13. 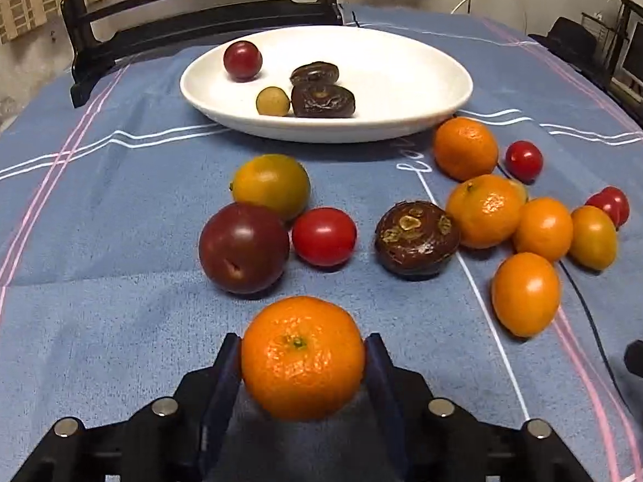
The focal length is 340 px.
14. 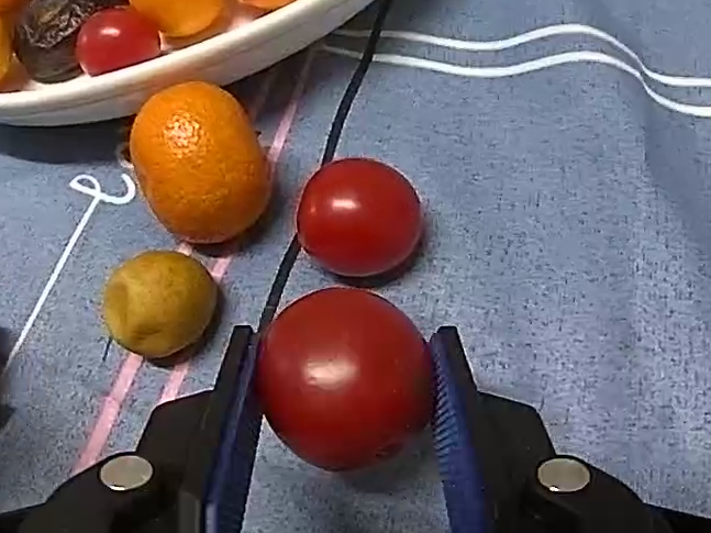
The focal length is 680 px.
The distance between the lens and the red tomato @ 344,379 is 10.3 cm.
